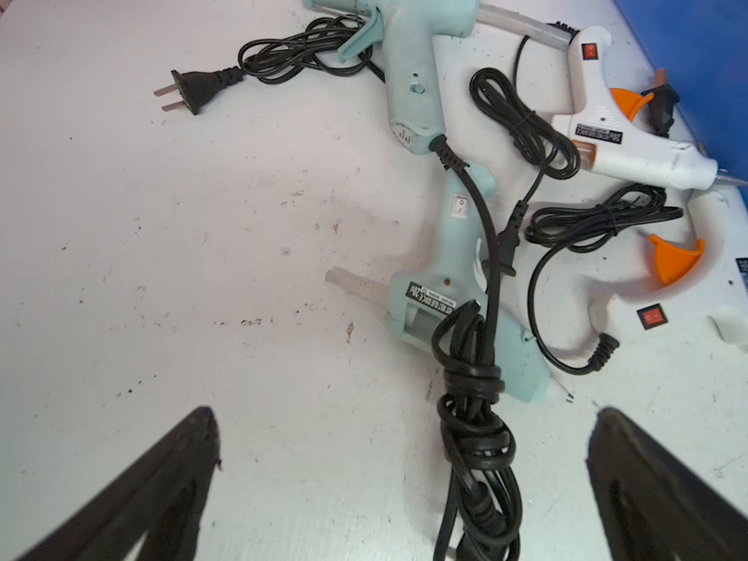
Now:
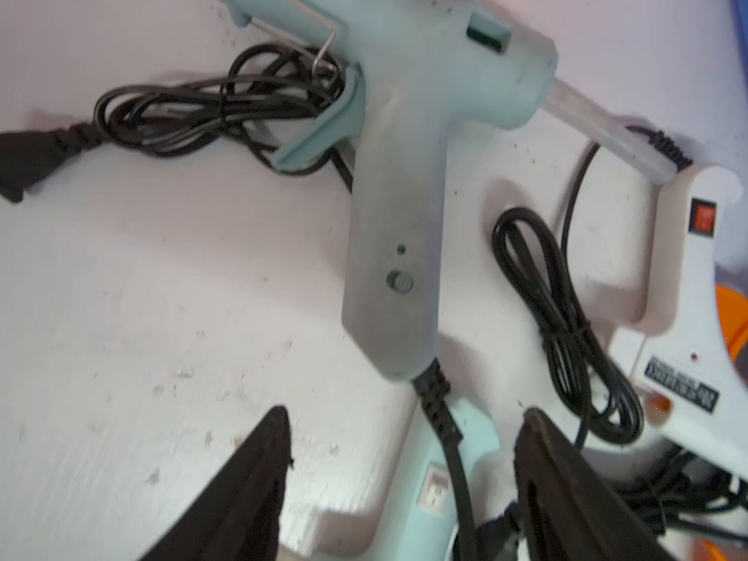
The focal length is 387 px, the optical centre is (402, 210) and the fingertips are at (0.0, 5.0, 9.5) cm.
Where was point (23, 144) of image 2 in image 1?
[204, 75]
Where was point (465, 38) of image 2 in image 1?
out of view
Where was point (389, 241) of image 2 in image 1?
[408, 71]
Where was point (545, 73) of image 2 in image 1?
out of view
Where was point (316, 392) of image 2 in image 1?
[379, 193]
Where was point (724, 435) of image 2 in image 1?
[631, 154]
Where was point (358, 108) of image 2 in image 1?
[380, 25]
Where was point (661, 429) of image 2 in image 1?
[595, 163]
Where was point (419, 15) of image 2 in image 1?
out of view
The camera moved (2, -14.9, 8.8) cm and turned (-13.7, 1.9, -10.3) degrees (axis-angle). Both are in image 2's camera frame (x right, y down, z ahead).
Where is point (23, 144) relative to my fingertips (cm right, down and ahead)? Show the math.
Same point in image 1: (204, 75)
Lens distortion: small
With the camera's turn undone = (204, 75) rotated by (13.7, -1.9, 10.3) degrees = (199, -86)
Shift in y = -86 − 144 = -230 px
Pixels from centre = -86 − 210 = -296 px
Depth = (focal length × move down − pixels from centre × move ahead) ÷ shift = (387 × (-14.9) − (-296) × 8.8) ÷ (-230) = (-5766.3 − (-2604.8)) ÷ (-230) = -3161.5 ÷ (-230) = 13.7 cm
Right of the camera ≈ -13.5 cm
Down from the camera ≈ -2.2 cm
From the fingertips = (right, down, depth) − fingertips = (-13.5, -2.2, 13.7) − (0.0, 5.0, 9.5) = (-13.5, -7.2, 4.2) cm
Between the fingers? no
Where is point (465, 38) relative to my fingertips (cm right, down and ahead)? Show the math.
Same point in image 1: out of view, so can't triangulate
Estimated depth ≈ 14.4 cm
Right of the camera ≈ 2.4 cm
Down from the camera ≈ -6.0 cm
From the fingertips = (right, down, depth) − fingertips = (2.4, -6.0, 14.4) − (0.0, 5.0, 9.5) = (2.4, -11.0, 4.9) cm
Between the fingers? no
